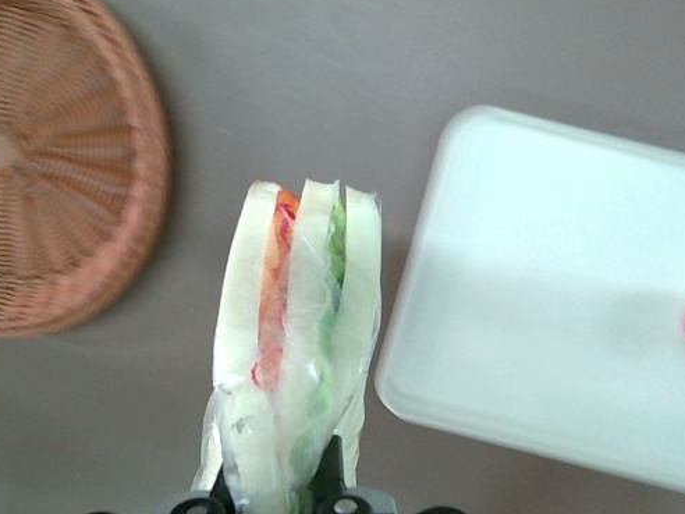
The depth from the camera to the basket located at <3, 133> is 0.430 metres.
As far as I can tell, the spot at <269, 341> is 0.145 metres from the camera.
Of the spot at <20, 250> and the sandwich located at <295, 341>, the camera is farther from the spot at <20, 250>.
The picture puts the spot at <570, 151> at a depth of 0.426 metres.
